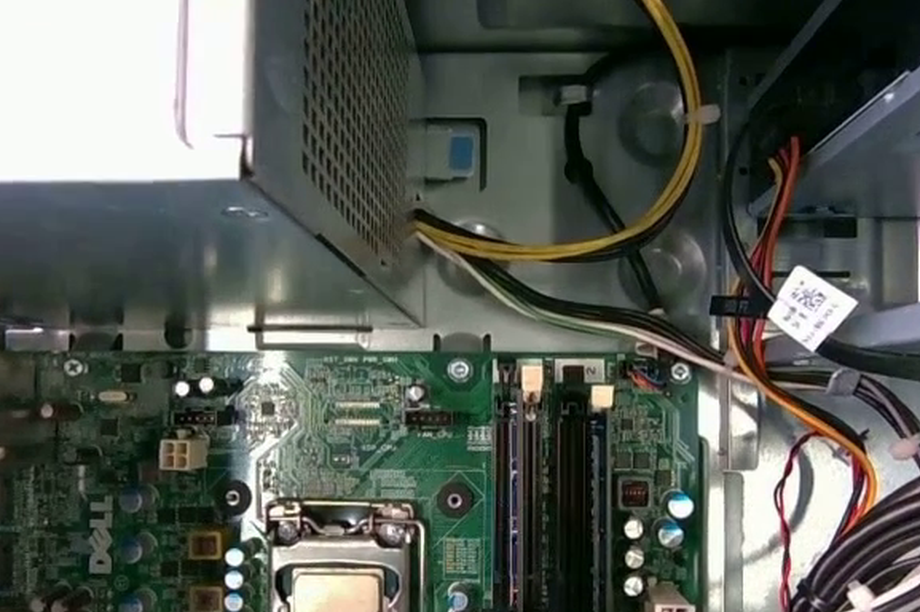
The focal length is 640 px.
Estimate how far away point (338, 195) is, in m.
0.11
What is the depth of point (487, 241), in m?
0.19
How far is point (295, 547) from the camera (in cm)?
20.6
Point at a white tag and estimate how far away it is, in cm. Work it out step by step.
Location: (809, 311)
Edges: (780, 290), (836, 327)
Apparent span = sqrt((836 - 780)^2 + (327 - 290)^2) = 67 px
Actual span ≈ 1.3 cm
Distance = focal length * actual span / apparent span = 640 * 1.3 / 67 = 12.4 cm
